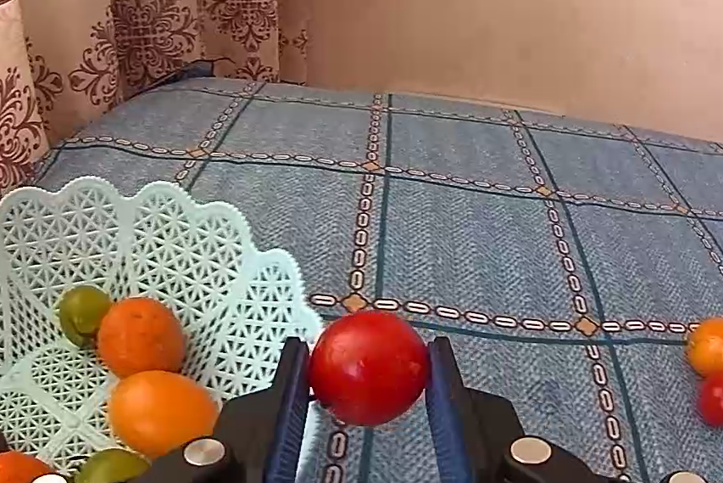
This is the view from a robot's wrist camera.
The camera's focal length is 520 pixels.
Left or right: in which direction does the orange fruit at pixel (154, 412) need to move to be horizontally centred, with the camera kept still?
right
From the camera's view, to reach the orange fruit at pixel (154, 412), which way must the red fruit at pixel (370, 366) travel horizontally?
left
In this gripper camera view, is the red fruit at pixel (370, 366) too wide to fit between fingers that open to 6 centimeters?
no
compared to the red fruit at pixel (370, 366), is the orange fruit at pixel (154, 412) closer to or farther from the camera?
farther
